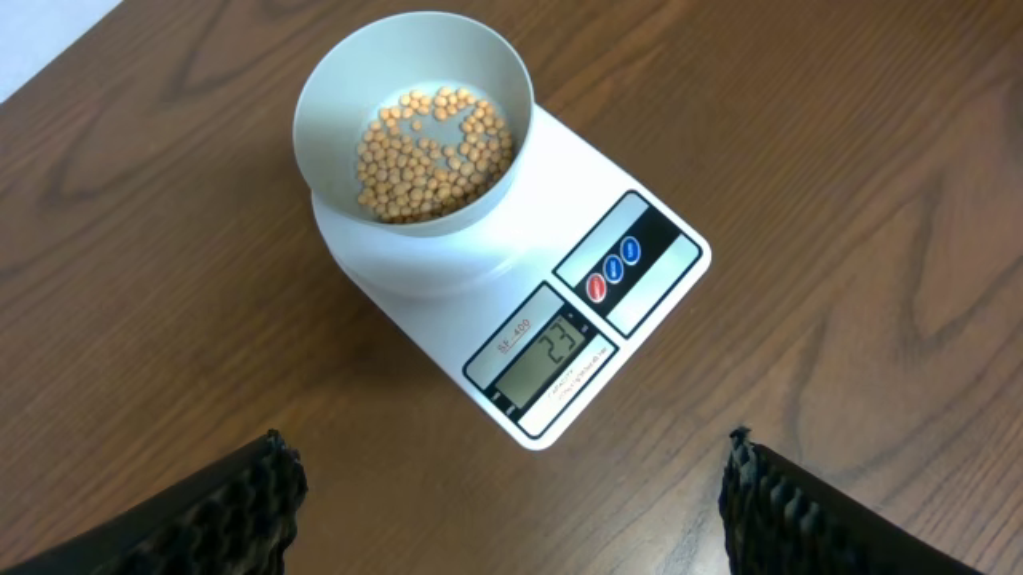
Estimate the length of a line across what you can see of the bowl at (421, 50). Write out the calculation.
Real size: about 11.5 cm
Edges: (303, 90), (522, 149)
Size in the image = sqrt((522 - 303)^2 + (149 - 90)^2) = 227 px
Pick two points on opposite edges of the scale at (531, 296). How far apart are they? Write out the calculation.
Real size: about 15.2 cm
Edges: (413, 341), (590, 145)
Size in the image = sqrt((590 - 413)^2 + (341 - 145)^2) = 264 px
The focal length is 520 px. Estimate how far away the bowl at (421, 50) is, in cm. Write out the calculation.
Depth = focal length * real size / size in the image = 520 * 11.5 / 227 = 26.3 cm
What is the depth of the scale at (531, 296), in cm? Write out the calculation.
Depth = focal length * real size / size in the image = 520 * 15.2 / 264 = 29.9 cm
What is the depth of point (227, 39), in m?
0.380
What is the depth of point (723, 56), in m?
0.338
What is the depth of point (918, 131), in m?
0.312
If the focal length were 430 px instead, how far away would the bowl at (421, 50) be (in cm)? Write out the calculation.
Depth = focal length * real size / size in the image = 430 * 11.5 / 227 = 21.8 cm
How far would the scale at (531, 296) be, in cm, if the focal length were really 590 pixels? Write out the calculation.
Depth = focal length * real size / size in the image = 590 * 15.2 / 264 = 34.0 cm
